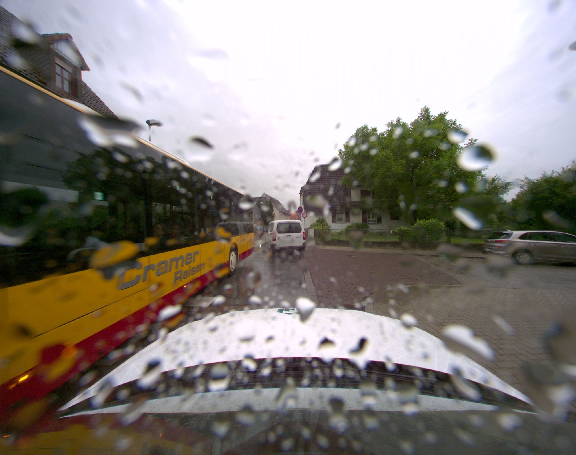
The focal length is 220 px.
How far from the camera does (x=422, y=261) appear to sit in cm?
937

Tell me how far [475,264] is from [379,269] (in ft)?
14.2

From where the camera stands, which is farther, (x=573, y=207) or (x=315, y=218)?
(x=315, y=218)

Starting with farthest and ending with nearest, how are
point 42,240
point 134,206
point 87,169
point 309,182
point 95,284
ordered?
point 309,182 → point 134,206 → point 87,169 → point 95,284 → point 42,240

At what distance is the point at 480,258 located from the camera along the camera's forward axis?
1076cm

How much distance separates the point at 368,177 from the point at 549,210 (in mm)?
11885

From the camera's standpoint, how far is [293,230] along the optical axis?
10.8m

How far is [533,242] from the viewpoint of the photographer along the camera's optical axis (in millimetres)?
9004

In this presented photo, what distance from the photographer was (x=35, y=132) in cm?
160

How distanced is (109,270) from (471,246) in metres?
16.4

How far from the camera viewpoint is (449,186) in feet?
59.6

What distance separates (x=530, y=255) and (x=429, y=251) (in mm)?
4112

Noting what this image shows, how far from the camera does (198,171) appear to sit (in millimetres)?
4494

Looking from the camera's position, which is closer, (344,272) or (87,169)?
(87,169)

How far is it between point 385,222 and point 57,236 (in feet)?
85.8

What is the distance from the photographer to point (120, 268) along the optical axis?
2404mm

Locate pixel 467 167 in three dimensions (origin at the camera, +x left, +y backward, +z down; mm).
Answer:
(-13769, -16925, -4539)

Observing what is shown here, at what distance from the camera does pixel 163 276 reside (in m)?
3.13

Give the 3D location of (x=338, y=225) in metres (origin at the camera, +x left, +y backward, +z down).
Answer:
(-5.33, -24.71, -0.07)

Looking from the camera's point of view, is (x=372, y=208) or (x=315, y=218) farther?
(x=315, y=218)

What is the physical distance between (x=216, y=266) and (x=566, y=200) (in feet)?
67.6

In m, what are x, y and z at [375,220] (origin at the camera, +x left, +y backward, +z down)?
(-9.61, -24.79, -0.65)

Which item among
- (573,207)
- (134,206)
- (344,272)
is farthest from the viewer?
(573,207)
